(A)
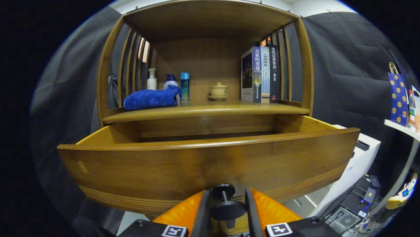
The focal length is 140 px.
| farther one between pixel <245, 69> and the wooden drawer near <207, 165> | Pixel <245, 69> |
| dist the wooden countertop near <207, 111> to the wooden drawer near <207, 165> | 7.2 inches |
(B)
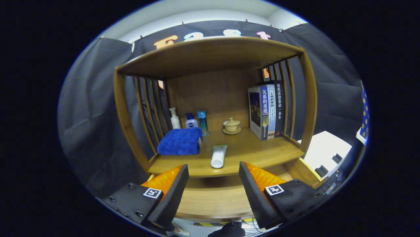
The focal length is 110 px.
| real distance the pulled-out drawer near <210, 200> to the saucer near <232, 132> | 14.8 inches |
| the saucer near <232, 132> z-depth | 21.1 inches |
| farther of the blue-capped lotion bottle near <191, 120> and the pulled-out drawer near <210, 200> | The blue-capped lotion bottle |
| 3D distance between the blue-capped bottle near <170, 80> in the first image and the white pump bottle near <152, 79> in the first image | 3.5 inches |
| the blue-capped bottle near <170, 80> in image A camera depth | 23.0 inches |
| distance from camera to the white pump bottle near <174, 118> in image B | 22.0 inches |
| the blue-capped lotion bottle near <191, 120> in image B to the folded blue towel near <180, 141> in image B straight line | 6.9 inches |
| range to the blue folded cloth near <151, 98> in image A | 15.6 inches |
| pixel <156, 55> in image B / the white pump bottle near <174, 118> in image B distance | 15.7 inches |
